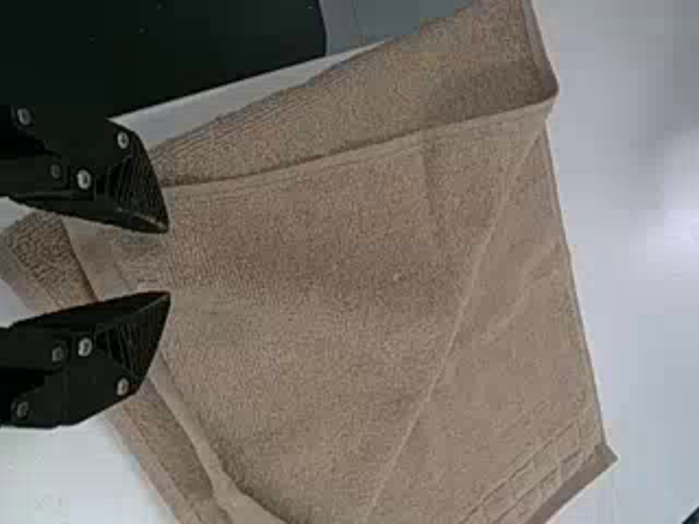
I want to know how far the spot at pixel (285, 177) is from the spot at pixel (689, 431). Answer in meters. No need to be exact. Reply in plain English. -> The Euclidean distance from the spot at pixel (285, 177) to the spot at pixel (689, 431) measures 0.55 meters.
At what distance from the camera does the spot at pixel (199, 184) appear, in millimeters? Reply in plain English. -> The spot at pixel (199, 184) appears at a camera distance of 236 millimeters.
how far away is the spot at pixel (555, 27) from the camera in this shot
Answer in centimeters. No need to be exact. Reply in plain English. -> The camera sees the spot at pixel (555, 27) at a depth of 34 centimeters.
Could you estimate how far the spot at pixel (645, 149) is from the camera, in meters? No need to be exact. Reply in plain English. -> Looking through the camera, the spot at pixel (645, 149) is about 0.41 meters away.
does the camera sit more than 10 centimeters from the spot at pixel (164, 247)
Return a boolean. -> true
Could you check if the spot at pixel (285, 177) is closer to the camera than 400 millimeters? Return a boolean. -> true
